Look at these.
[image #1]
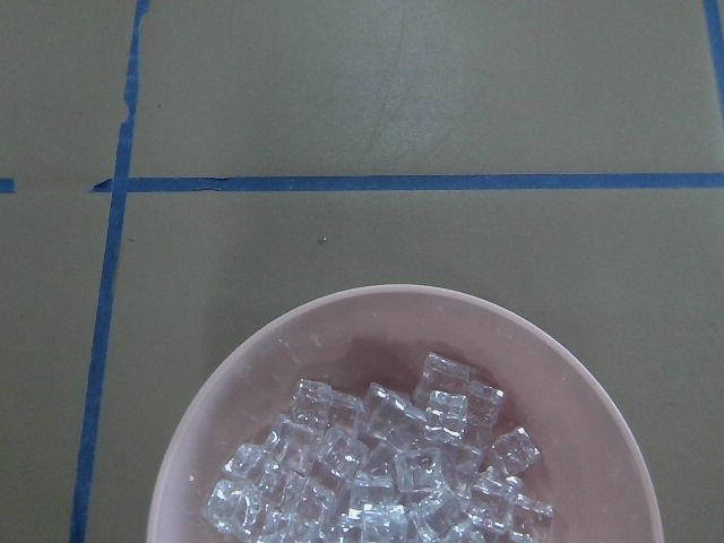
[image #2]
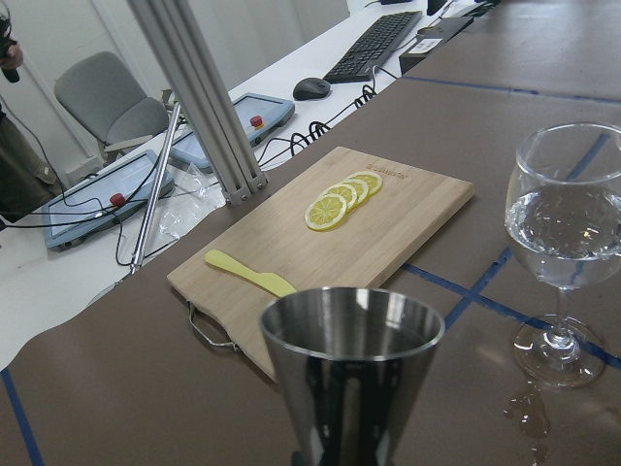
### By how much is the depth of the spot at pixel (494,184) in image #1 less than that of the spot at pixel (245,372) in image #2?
11.1 cm

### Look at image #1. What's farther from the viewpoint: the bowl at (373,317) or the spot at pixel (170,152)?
the spot at pixel (170,152)

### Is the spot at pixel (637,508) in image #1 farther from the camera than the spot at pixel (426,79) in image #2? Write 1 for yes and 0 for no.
0

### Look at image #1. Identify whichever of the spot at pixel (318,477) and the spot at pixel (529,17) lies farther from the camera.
the spot at pixel (529,17)

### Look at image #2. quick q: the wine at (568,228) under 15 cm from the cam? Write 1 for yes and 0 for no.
0

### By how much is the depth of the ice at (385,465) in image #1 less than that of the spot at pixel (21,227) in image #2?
84.2 cm

